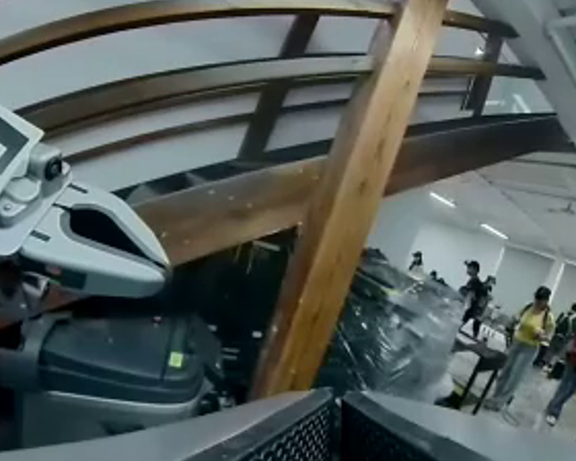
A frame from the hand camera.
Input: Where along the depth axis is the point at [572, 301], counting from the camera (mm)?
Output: 3449 mm
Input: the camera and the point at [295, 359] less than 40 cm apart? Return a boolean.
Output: false
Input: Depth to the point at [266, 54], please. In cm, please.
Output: 204.7 cm
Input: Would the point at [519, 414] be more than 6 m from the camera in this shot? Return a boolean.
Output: false
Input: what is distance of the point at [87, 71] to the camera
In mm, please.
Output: 1665 mm
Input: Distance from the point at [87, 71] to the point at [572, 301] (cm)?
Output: 611.9 cm
